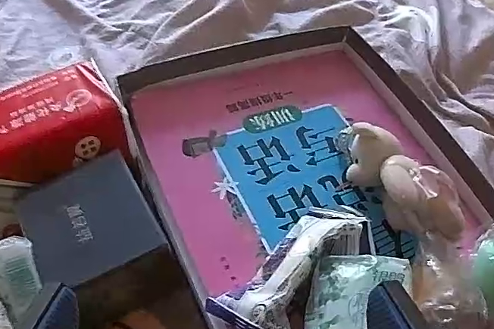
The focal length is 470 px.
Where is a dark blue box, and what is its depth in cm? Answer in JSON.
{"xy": [94, 225], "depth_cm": 25.0}
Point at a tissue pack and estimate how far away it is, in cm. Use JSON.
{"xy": [343, 315], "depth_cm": 22.9}
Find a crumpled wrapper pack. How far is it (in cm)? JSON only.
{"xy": [292, 270], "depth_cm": 24.7}
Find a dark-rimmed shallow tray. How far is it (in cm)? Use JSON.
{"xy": [383, 70], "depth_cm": 39.0}
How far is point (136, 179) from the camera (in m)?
0.299
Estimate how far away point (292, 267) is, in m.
0.249
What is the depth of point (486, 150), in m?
0.354
